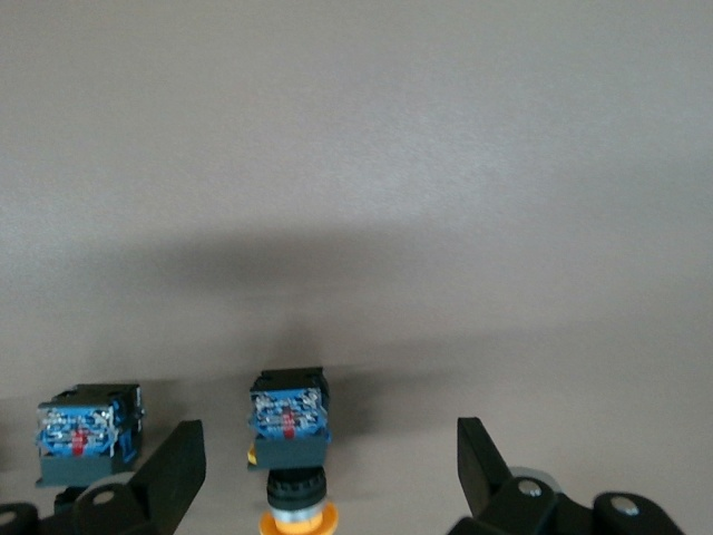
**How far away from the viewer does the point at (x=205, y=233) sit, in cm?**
Around 21.5 cm.

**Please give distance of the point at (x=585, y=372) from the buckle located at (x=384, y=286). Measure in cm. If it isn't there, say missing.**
missing

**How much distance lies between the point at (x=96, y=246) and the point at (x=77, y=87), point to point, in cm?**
Around 7.6 cm.

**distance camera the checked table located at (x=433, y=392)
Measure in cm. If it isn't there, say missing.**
missing

